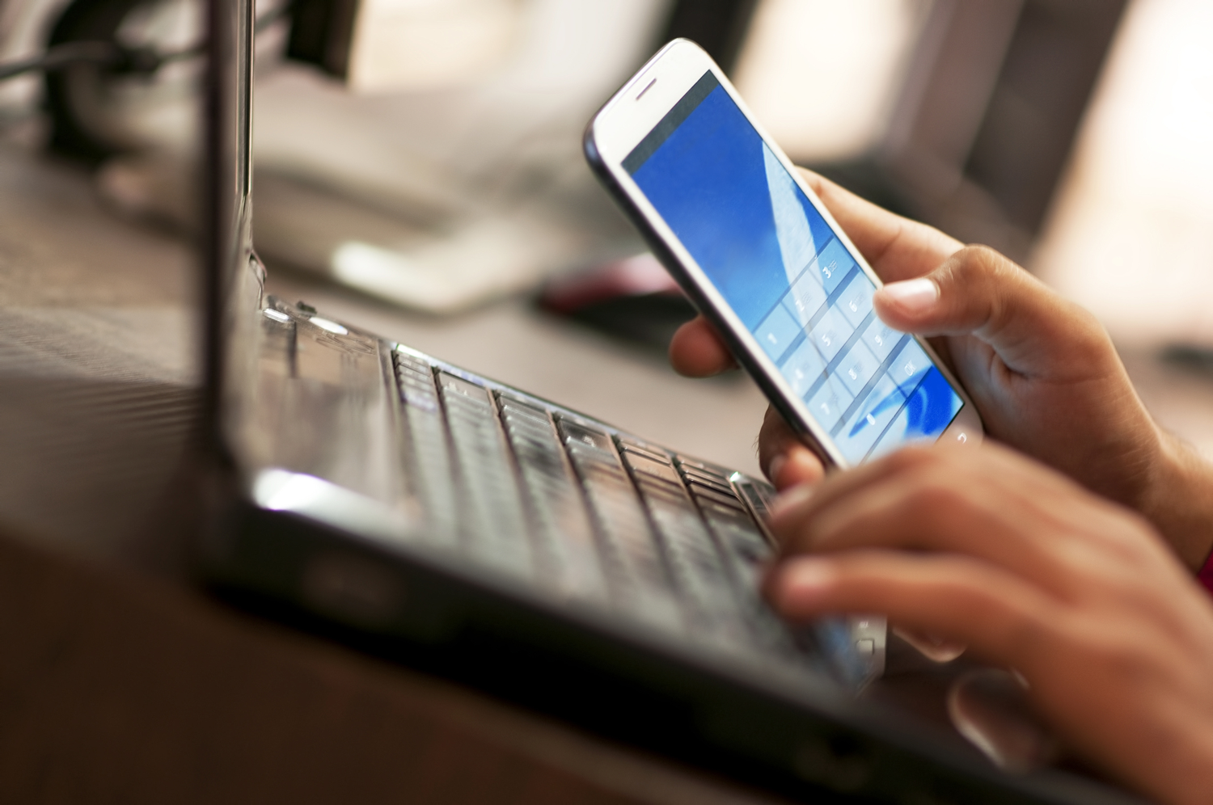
[request] Depth-wise, the surface at [247, 501] or the laptop keyboard: which comes first?
[reply] The surface at [247, 501].
[request] Distance of the surface at [1185, 658] relative to the laptop keyboard at [586, 509]?
[reply] 17.2 cm.
[request] Guess how far the surface at [1094, 453] is from the lens.
[reply] 59.2 cm.
